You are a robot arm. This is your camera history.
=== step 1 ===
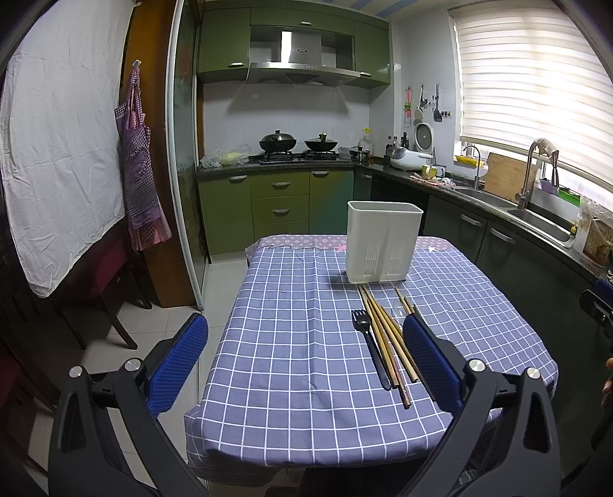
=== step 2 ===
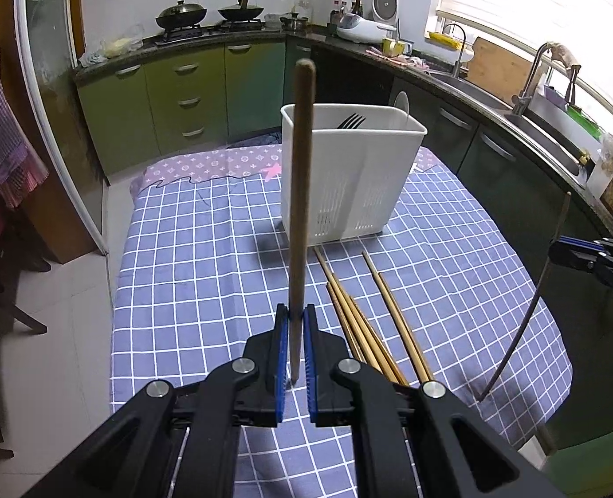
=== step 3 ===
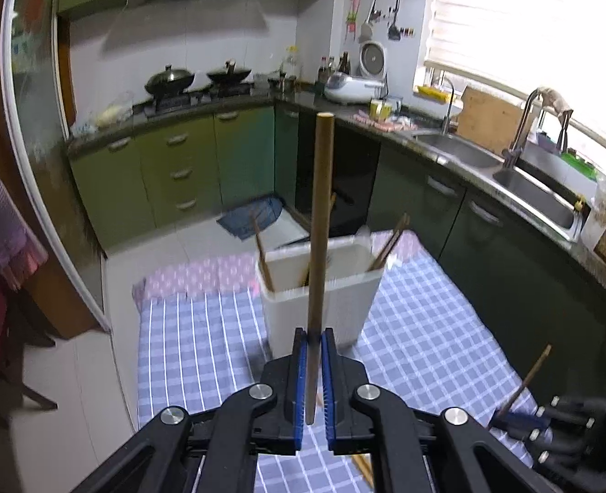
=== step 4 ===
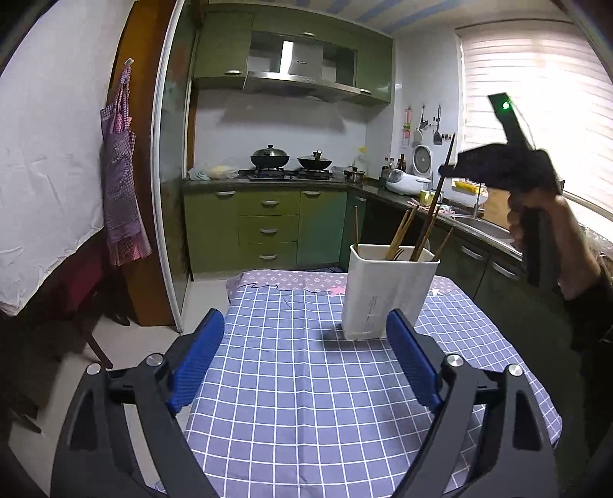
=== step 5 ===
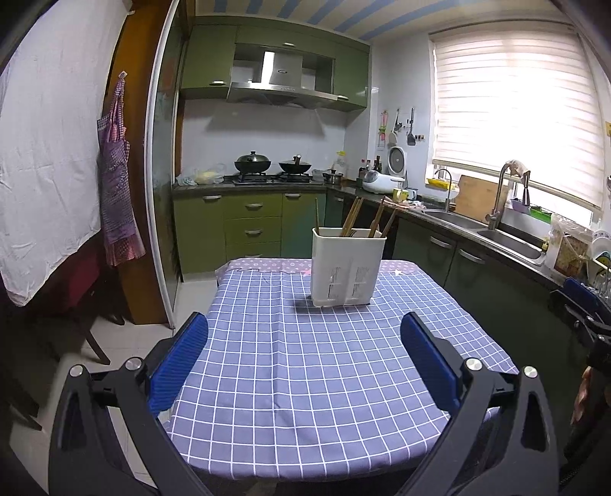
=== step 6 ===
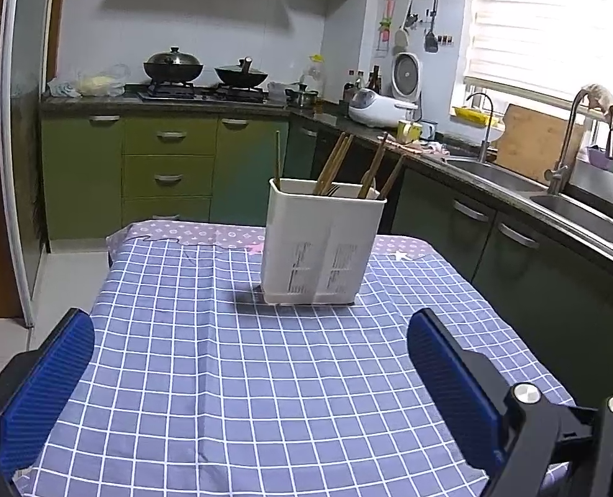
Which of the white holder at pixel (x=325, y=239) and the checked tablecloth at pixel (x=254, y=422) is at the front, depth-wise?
The checked tablecloth

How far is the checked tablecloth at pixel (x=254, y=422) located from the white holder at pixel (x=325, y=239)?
About 0.24 meters

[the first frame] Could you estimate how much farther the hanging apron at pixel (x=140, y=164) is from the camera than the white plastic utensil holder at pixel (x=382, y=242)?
About 0.46 meters

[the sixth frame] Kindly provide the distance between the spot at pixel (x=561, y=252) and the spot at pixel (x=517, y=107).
About 0.90 meters

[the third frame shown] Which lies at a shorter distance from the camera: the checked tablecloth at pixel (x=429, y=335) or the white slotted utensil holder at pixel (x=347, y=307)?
The white slotted utensil holder

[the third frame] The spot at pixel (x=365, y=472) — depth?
About 0.26 meters

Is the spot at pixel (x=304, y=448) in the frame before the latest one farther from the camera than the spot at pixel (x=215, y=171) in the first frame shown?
No

